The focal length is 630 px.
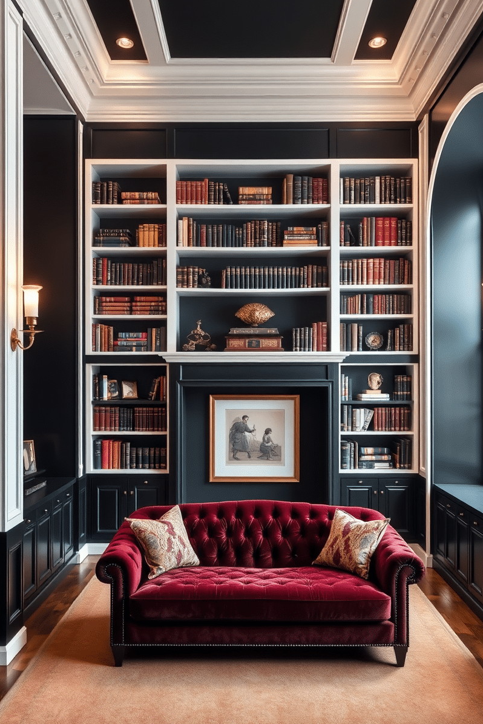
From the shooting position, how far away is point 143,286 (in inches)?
221

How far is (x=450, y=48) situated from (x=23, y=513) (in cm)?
432

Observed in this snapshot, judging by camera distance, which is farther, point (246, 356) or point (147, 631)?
point (246, 356)

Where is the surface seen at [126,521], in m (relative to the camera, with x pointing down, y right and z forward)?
(1.01, -0.73, 4.02)

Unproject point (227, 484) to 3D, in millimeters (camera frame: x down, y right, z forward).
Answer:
(1125, -130, 5814)

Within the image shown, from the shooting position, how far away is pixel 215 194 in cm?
558

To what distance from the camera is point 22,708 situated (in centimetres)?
305

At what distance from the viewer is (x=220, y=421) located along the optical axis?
5.78 metres

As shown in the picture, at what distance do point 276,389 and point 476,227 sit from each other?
7.27 feet

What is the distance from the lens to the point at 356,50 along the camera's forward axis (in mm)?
5010

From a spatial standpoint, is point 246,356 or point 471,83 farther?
point 246,356

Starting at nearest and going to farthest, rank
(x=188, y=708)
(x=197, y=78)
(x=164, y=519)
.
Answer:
1. (x=188, y=708)
2. (x=164, y=519)
3. (x=197, y=78)

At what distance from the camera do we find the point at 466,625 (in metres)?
4.01

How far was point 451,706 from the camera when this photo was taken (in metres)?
3.03

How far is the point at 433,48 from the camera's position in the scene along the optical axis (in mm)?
4645

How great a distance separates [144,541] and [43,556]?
107 centimetres

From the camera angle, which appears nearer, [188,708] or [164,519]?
[188,708]

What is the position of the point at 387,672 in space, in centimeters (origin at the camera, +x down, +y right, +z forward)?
(167, 78, 340)

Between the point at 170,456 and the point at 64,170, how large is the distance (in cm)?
263

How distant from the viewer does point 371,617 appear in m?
3.43

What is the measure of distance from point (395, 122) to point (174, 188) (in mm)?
2083

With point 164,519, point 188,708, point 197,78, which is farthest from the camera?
point 197,78

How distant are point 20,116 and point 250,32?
6.44ft
